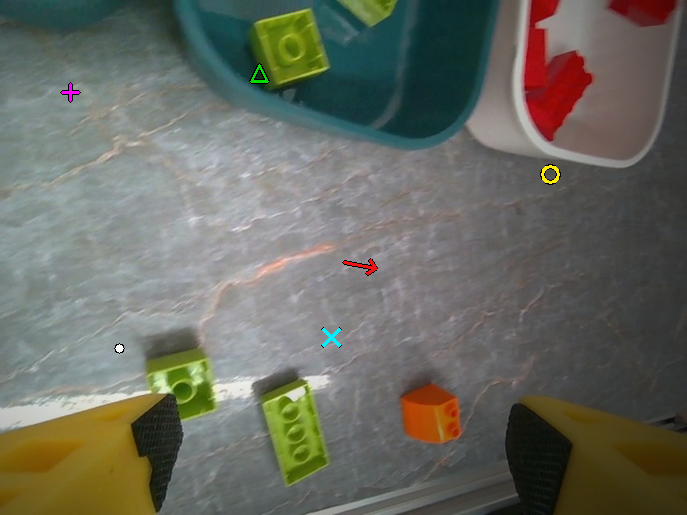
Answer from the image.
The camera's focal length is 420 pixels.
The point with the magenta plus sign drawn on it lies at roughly 0.202 m from the camera.
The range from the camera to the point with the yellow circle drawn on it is 0.365 m.
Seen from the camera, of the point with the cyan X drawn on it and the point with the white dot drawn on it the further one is the point with the cyan X drawn on it.
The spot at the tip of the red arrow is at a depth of 0.295 m.
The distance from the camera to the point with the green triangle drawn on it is 0.237 m.
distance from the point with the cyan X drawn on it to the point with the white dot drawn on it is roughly 0.128 m
